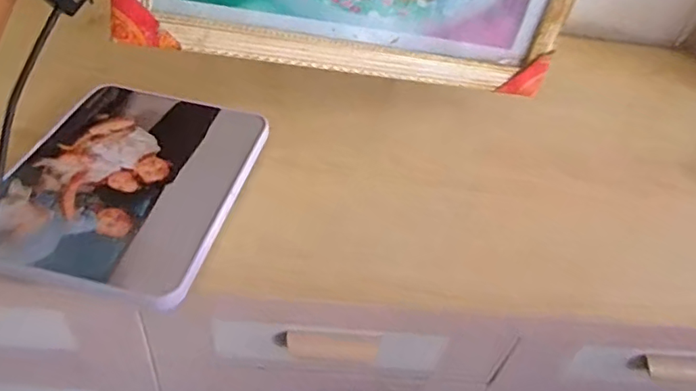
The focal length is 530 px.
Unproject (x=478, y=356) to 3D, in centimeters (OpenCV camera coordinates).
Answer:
(14.0, 17.3, 56.8)

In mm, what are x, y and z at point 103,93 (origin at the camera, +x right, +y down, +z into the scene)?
(-265, -110, 569)

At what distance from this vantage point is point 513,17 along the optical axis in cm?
59.5

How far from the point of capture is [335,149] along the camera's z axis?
1.919 ft

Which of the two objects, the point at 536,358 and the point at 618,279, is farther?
the point at 536,358

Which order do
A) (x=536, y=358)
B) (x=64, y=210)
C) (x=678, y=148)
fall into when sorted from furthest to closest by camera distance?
(x=678, y=148)
(x=536, y=358)
(x=64, y=210)

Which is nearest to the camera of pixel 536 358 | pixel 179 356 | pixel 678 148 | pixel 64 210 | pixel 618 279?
pixel 64 210

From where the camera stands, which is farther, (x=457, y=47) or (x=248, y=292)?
(x=457, y=47)

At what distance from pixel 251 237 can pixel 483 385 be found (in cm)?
31.9

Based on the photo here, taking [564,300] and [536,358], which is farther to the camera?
[536,358]

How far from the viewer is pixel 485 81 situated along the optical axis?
0.618m

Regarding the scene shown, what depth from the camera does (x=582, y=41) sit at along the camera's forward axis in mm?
903

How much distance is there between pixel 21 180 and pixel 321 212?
0.902 ft

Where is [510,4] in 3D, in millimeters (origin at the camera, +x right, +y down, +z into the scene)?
(179, -211, 586)

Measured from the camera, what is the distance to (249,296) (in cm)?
53.6

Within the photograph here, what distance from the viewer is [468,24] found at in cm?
58.5

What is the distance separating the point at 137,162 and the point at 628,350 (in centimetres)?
54.6

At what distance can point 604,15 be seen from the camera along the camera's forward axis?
86.0cm

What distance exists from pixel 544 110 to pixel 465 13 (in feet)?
0.738

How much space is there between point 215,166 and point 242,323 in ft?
0.529

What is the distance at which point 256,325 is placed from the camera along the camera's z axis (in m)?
0.534

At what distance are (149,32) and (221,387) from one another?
18.00 inches

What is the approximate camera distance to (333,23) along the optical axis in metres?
0.534
